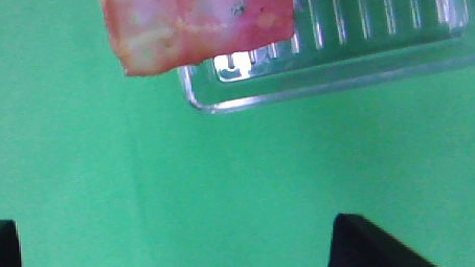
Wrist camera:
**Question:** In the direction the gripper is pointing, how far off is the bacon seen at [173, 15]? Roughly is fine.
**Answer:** That'd be 10 cm.

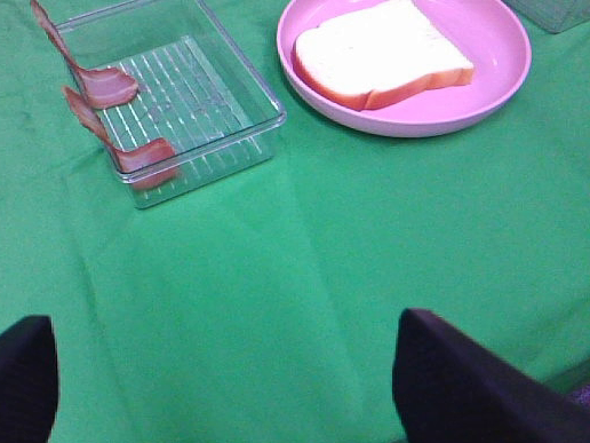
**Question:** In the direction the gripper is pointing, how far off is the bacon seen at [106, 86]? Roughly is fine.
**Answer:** That'd be 40 cm.

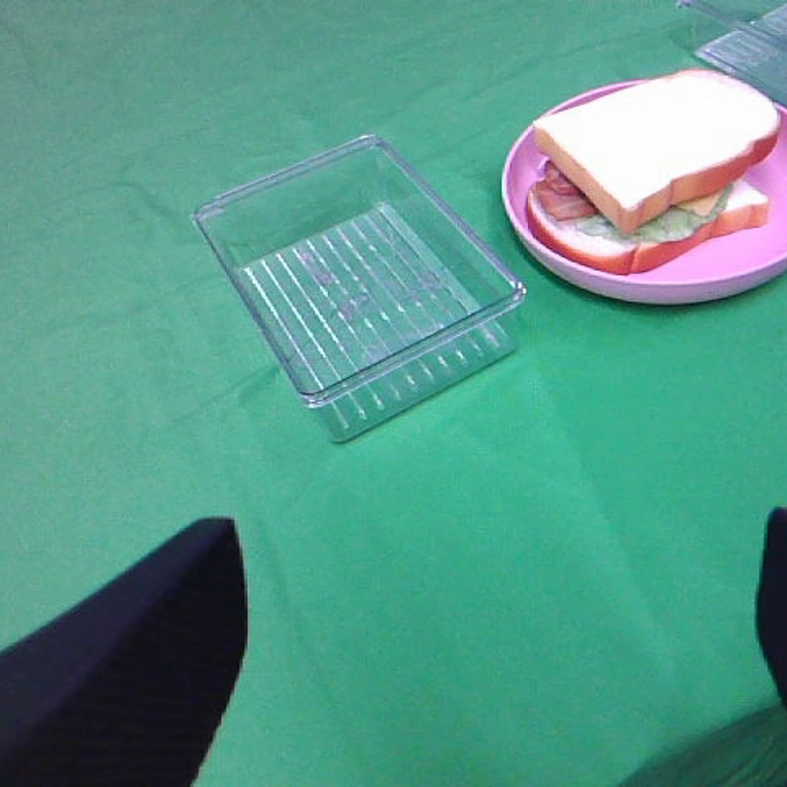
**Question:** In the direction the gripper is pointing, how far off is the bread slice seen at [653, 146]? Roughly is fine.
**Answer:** That'd be 40 cm.

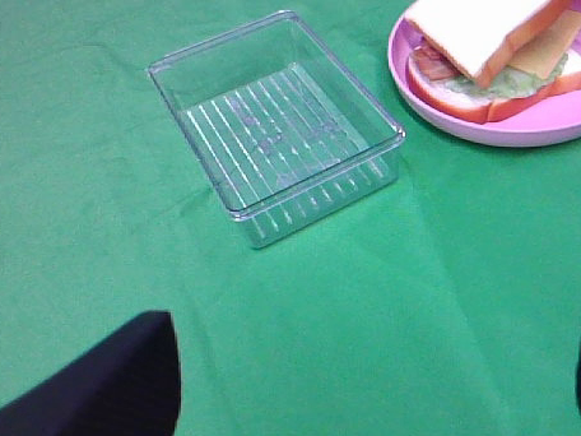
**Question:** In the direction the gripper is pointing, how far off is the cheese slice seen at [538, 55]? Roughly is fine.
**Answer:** That'd be 40 cm.

